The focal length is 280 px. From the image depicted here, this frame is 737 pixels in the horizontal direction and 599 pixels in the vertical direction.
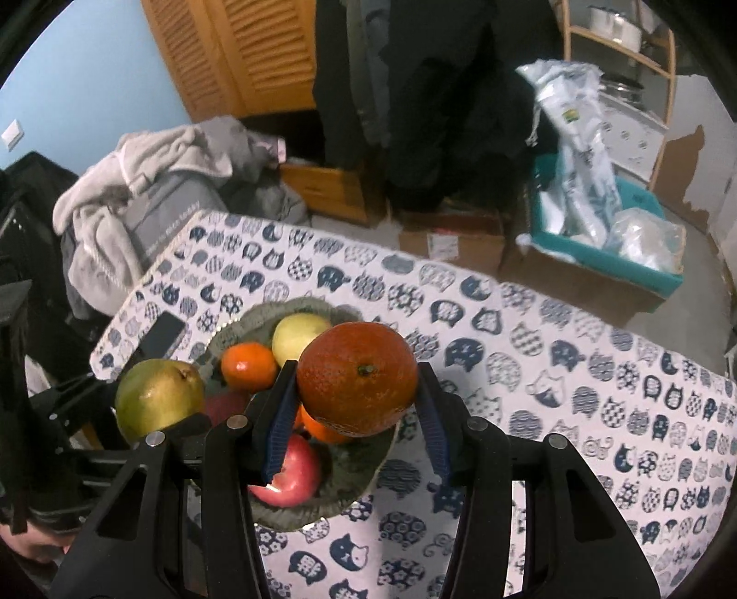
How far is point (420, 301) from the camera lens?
0.32 m

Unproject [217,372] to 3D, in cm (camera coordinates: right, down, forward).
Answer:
(-18.1, 9.6, 33.0)

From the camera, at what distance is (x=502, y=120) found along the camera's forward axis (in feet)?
1.31

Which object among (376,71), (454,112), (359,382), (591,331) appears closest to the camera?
(359,382)

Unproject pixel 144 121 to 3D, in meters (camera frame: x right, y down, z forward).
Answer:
(-0.799, -0.669, 0.689)

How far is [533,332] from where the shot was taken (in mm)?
263

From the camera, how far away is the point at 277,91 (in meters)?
0.61

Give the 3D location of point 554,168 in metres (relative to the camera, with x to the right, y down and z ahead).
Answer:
(0.398, -0.260, 0.425)

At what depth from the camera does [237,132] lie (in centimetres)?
68.1

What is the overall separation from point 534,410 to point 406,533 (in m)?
0.17

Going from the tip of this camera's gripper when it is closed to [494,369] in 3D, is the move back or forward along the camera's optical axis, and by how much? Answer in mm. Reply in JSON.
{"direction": "forward", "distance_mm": 118}

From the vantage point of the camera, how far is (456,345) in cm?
27.2

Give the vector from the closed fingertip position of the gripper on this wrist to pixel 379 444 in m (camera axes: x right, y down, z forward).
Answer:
(0.020, 0.099, 0.109)

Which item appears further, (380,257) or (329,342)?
(380,257)

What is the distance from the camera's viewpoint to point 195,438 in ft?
0.23

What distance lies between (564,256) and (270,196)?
0.83 meters

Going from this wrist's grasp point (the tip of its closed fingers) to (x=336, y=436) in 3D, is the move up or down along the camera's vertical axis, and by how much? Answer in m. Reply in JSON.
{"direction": "down", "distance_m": 0.080}

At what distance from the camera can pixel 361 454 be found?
0.24 metres

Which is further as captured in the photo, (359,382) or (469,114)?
(469,114)

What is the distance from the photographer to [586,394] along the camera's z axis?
21.9 centimetres

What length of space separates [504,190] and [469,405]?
532 mm

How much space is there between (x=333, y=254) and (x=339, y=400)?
0.30 meters

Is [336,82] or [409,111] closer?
[409,111]

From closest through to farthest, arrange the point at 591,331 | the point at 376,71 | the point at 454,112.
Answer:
the point at 591,331 < the point at 376,71 < the point at 454,112

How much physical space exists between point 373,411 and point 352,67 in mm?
571

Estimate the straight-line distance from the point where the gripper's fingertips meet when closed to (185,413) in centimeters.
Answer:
10.6

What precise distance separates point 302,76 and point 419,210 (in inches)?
19.20
